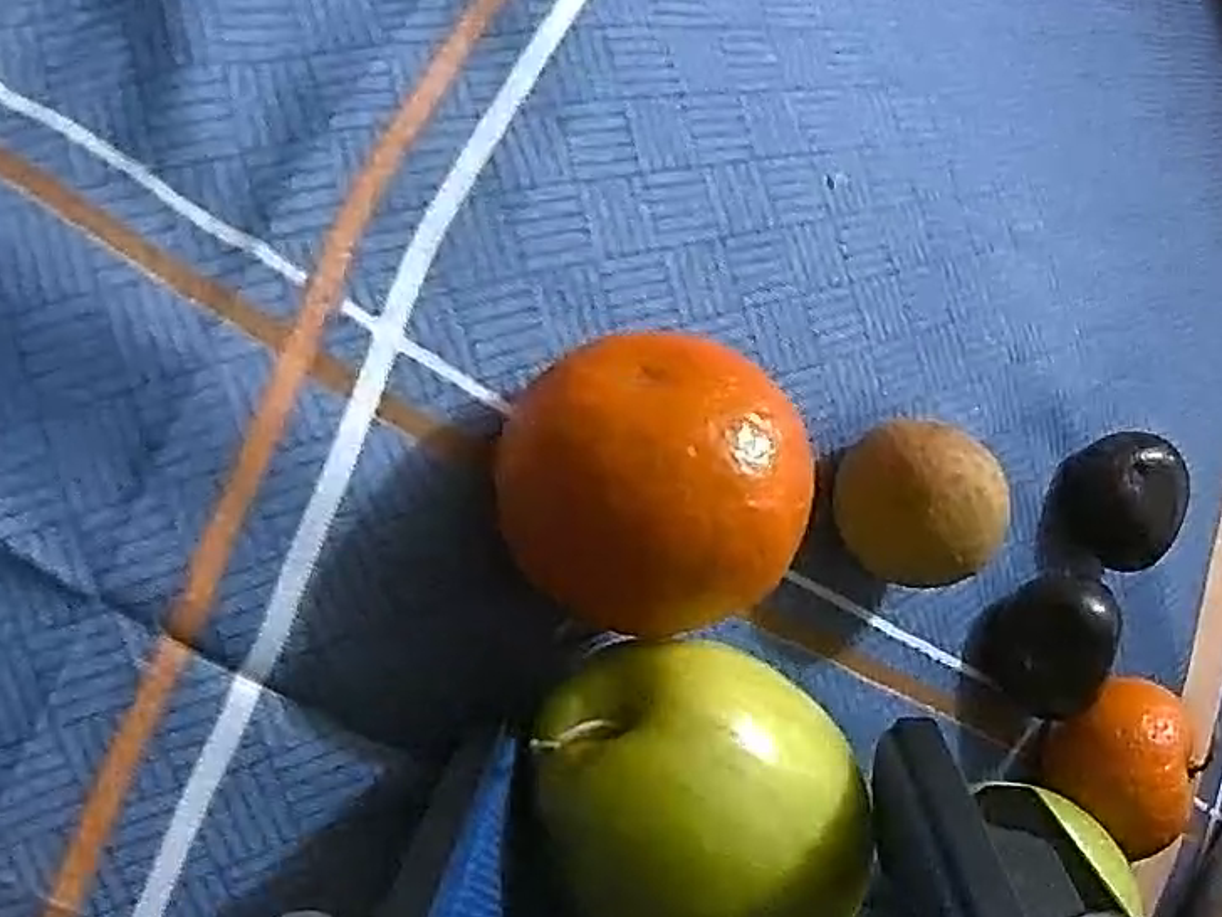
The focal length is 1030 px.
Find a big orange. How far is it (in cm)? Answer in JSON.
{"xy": [648, 466], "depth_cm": 10.7}
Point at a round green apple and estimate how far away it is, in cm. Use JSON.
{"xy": [694, 785], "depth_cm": 10.3}
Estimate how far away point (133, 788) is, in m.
0.10
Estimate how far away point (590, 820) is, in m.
0.10
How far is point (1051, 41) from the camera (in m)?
0.20
